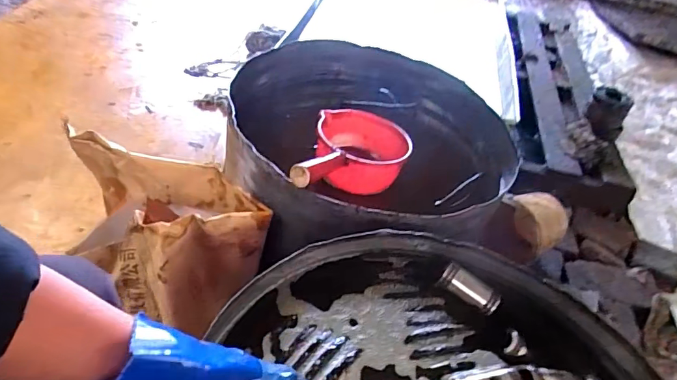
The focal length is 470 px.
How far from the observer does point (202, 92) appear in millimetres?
1315

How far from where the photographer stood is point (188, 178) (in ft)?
2.38

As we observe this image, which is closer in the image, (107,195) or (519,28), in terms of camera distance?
(107,195)

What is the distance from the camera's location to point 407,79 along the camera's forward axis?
1024mm

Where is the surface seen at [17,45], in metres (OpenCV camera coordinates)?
(-0.912, -0.412, 1.327)

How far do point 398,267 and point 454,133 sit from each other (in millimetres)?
495

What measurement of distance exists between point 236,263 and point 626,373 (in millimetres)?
539

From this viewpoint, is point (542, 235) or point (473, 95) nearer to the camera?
point (542, 235)

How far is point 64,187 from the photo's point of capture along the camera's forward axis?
1.04 m

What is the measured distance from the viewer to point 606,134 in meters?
1.23

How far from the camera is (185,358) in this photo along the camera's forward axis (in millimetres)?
348

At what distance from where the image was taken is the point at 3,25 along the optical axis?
1372 mm

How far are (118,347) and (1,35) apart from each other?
4.606 ft

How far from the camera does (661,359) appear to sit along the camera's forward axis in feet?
2.96

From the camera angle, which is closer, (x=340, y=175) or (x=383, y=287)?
(x=383, y=287)

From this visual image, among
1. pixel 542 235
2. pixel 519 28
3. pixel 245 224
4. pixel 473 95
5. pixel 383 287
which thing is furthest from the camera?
pixel 519 28

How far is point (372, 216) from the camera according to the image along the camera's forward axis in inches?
26.21

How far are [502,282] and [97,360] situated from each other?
49.5 centimetres

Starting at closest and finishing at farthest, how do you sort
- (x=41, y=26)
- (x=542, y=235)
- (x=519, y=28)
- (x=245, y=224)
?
(x=245, y=224), (x=542, y=235), (x=41, y=26), (x=519, y=28)

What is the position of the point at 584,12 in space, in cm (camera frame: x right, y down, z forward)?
(101.7, -73.7, 193.1)

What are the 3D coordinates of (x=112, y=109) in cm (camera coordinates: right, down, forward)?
(-58.6, -20.8, 120.9)

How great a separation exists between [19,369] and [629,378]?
2.053 feet

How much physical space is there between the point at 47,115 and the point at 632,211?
1497mm
